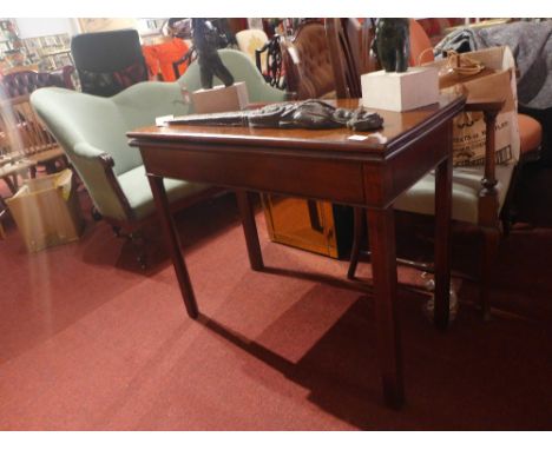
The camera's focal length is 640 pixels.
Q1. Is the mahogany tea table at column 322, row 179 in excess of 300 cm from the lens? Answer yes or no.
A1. no

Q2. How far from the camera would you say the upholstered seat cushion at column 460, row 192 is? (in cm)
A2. Somewhere near 194.5 cm.

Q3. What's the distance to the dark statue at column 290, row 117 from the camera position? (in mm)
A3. Estimated at 1742 mm.

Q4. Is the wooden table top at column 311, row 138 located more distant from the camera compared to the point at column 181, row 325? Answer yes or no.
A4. no

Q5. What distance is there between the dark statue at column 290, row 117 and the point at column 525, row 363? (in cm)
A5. 104.7 cm or so.

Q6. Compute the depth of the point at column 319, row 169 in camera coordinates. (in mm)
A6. I'd say 1615 mm.

